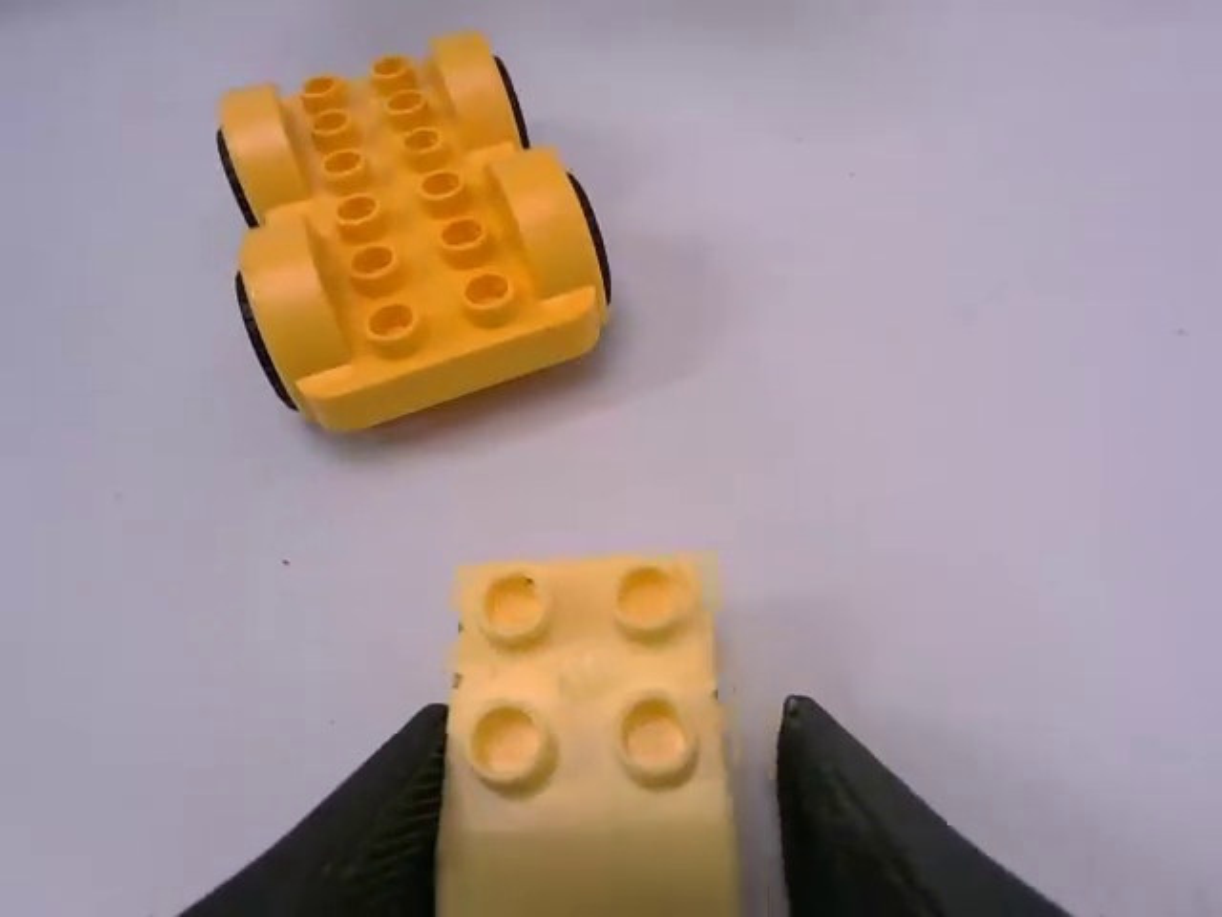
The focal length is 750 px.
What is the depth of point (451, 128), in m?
0.155
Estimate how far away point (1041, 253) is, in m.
0.152
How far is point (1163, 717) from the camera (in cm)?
10.0
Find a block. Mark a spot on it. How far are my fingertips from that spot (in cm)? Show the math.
Where the fingertips would meet: pixel (618, 741), depth ≈ 9.5 cm
Block: pixel (587, 807), depth ≈ 8.1 cm
Ahead = object depth − fingertip depth = 8.1 − 9.5 = -1.4 cm
Right of the fingertips ≈ -0.4 cm
Down from the fingertips ≈ 0.2 cm
Distance = √(ahead² + right² + down²) = √((-1.4)² + (-0.4)² + 0.2²) = 1.5 cm
